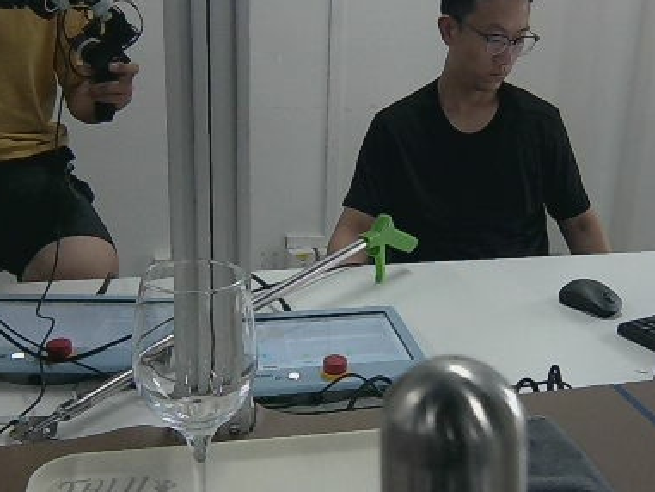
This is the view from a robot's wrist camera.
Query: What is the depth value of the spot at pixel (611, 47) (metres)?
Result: 2.53
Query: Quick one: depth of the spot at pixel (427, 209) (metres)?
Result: 1.78
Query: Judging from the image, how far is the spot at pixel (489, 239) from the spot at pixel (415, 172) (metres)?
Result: 0.23
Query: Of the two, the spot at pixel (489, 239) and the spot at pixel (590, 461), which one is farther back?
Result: spot at pixel (489, 239)
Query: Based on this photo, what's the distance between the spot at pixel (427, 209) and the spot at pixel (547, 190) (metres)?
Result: 0.28
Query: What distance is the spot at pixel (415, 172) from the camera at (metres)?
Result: 1.77
